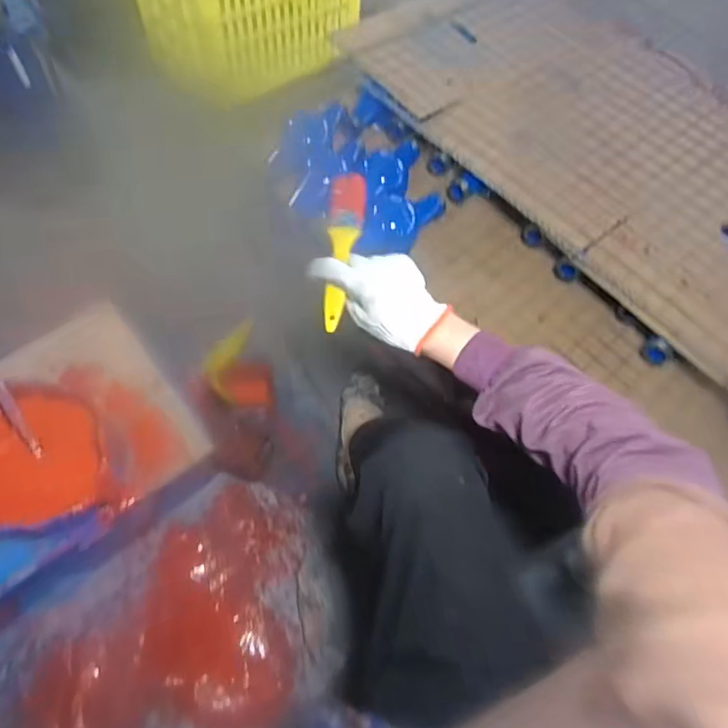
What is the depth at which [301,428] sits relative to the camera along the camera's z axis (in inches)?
35.77

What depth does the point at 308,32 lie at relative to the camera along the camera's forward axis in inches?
50.89

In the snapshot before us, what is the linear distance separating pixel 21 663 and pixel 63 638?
5.5cm

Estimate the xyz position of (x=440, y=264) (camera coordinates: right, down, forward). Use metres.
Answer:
(0.126, -0.165, 0.868)

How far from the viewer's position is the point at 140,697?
717 mm

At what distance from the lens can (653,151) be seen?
0.89 m

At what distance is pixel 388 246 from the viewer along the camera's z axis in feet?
2.68

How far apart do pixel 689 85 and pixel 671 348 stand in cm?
55.2

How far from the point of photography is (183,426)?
2.174 feet

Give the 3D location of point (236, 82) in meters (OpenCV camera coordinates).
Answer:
(-0.300, -0.663, 1.239)

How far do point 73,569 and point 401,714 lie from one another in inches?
22.25

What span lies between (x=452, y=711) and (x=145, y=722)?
0.50 metres

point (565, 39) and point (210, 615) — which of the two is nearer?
point (210, 615)

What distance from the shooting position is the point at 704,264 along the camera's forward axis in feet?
2.54

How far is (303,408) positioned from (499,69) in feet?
2.38

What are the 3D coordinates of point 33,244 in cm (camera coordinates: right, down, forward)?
(-68.7, -24.8, 109.6)

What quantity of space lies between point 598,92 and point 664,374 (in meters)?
0.53

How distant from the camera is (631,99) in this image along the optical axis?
934mm

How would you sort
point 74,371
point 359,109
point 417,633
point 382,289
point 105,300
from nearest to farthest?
point 417,633, point 382,289, point 74,371, point 359,109, point 105,300

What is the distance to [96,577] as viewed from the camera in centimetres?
77.8

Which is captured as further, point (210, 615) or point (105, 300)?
point (105, 300)

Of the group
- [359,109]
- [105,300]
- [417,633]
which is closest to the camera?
[417,633]

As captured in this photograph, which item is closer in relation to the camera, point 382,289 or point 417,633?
point 417,633
